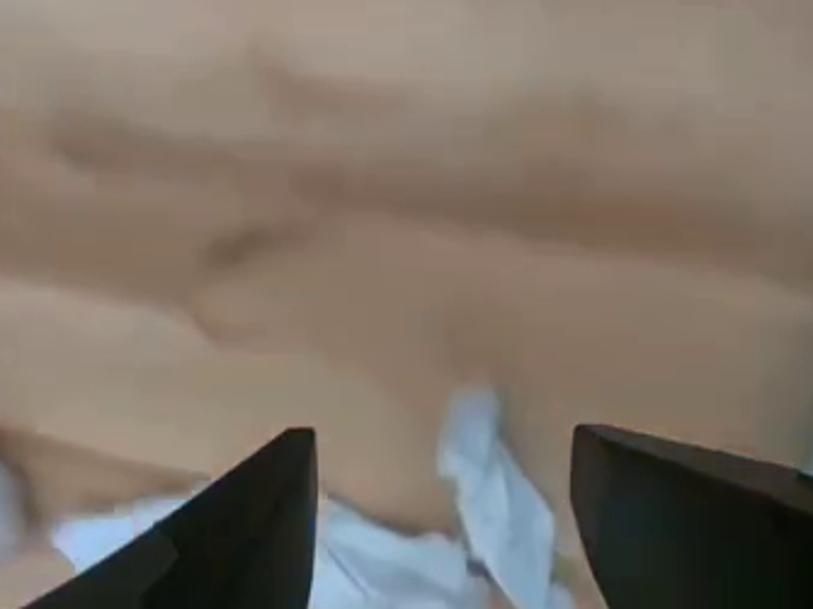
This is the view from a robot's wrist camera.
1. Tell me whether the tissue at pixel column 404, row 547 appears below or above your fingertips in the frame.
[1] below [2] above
[1] below
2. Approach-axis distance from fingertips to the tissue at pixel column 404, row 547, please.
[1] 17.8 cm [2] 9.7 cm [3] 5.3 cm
[2] 9.7 cm
